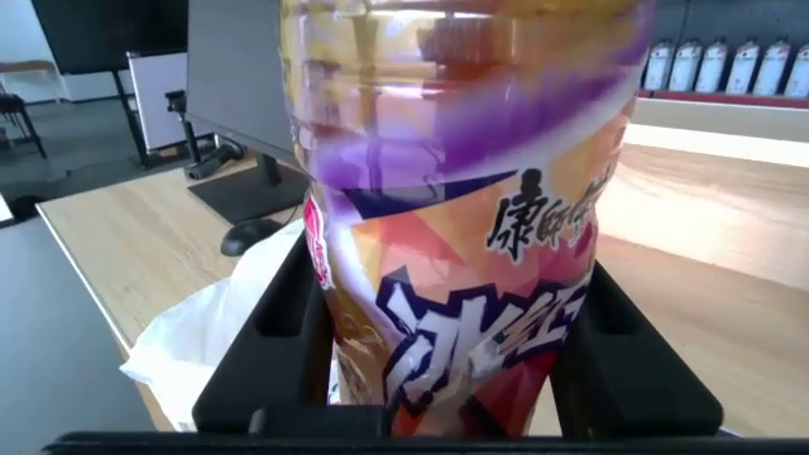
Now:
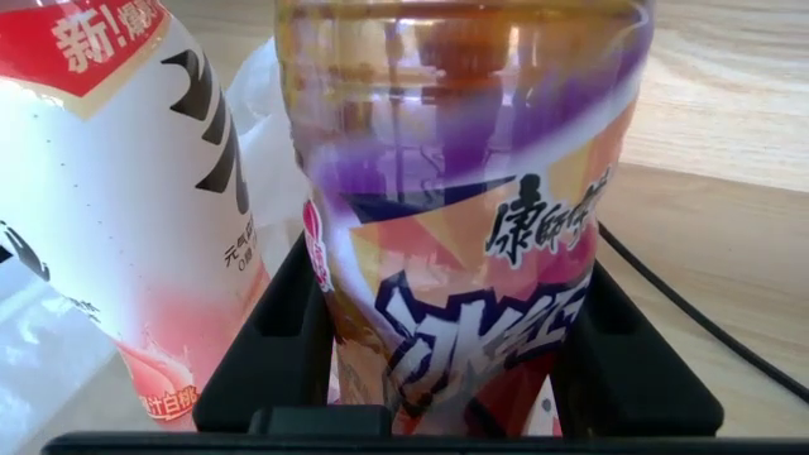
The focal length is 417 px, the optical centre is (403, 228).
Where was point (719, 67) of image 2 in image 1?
[655, 183]
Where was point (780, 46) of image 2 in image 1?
[683, 175]
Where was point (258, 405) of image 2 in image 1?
on the gripper
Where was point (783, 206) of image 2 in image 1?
[703, 274]
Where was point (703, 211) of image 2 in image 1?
[646, 268]
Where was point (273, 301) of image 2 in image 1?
on the gripper
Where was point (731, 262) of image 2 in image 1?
[643, 293]
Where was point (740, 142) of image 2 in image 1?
[675, 229]
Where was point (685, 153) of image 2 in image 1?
[645, 234]
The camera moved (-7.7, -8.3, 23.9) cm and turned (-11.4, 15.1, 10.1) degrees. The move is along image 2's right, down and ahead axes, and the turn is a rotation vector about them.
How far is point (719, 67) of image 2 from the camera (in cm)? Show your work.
In image 1: (655, 183)
Lens distortion: small
Corrected for the turn = (655, 183) rotated by (11.4, -15.1, -10.1) degrees = (514, 74)
Shift in x = 514 - 719 = -205 px
Pixels from centre = 514 - 403 = 111 px
Depth = (focal length · move right - pixels from centre · move ahead) / shift = (417 · (-7.7) - 111 · 23.9) / (-205) = (-3210.9 - 2652.9) / (-205) = -5863.8 / (-205) = 28.6 cm
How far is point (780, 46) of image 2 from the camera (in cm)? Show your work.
In image 1: (683, 175)
Lens distortion: small
Corrected for the turn = (683, 175) rotated by (11.4, -15.1, -10.1) degrees = (536, 63)
Shift in x = 536 - 780 = -244 px
Pixels from centre = 536 - 403 = 133 px
Depth = (focal length · move right - pixels from centre · move ahead) / shift = (417 · (-7.7) - 133 · 23.9) / (-244) = (-3210.9 - 3178.7) / (-244) = -6389.6 / (-244) = 26.2 cm
